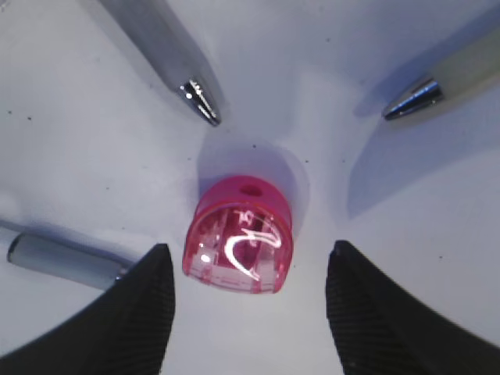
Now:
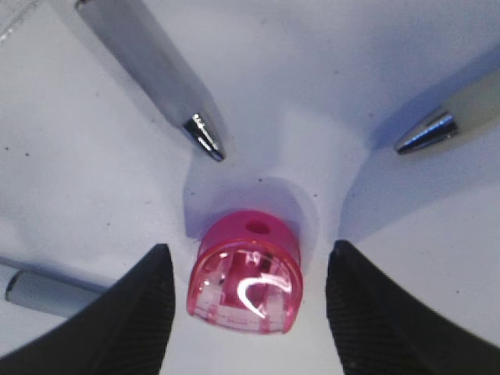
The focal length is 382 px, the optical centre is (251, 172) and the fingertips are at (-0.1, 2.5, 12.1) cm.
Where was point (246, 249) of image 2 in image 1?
[239, 210]
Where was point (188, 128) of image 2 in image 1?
[187, 94]
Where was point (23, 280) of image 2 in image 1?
[24, 243]
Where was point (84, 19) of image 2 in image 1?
out of view
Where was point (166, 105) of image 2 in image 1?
[164, 70]
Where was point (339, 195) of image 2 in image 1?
[330, 161]
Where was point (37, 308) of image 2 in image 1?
[39, 269]
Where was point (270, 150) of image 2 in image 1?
[264, 116]
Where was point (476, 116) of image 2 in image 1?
[461, 83]
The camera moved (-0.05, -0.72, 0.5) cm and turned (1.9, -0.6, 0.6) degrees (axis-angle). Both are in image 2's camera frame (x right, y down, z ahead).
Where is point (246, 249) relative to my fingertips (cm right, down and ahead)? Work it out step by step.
In image 1: (239, 210)
Lens distortion: small
Without the rotation = (239, 210) rotated by (-1.9, 0.6, -0.6) degrees = (243, 223)
Disparity in y = 223 - 249 = -26 px
Pixels from centre = 223 - 172 = 51 px
Depth = (focal length * move down - pixels from centre * move ahead) / disparity = (382 * (-0.72) - 51 * 0.5) / (-26) = (-275.04 - 25.5) / (-26) = -300.54 / (-26) = 11.6 cm
Right of the camera = (x - centre x) * depth / focal length = (246 - 251) * 11.6 / 382 = -0.2 cm
Down from the camera = (y - centre y) * depth / focal length = (249 - 172) * 11.6 / 382 = 2.3 cm
Offset = (right, down, depth) - fingertips = (-0.2, 2.3, 11.6) - (-0.1, 2.5, 12.1) = (-0.1, -0.2, -0.5) cm
Between the fingers? yes
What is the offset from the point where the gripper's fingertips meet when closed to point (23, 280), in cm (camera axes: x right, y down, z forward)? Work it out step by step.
In image 1: (24, 243)
Lens distortion: small
Without the rotation = (24, 243) rotated by (-1.9, 0.6, -0.6) degrees = (29, 258)
Disparity in y = 258 - 280 = -22 px
Pixels from centre = 258 - 172 = 86 px
Depth = (focal length * move down - pixels from centre * move ahead) / disparity = (382 * (-0.72) - 86 * 0.5) / (-22) = (-275.04 - 43) / (-22) = -318.04 / (-22) = 14.5 cm
Right of the camera = (x - centre x) * depth / focal length = (23 - 251) * 14.5 / 382 = -8.7 cm
Down from the camera = (y - centre y) * depth / focal length = (280 - 172) * 14.5 / 382 = 4.1 cm
Offset = (right, down, depth) - fingertips = (-8.7, 4.1, 14.5) - (-0.1, 2.5, 12.1) = (-8.6, 1.6, 2.4) cm
Between the fingers? no
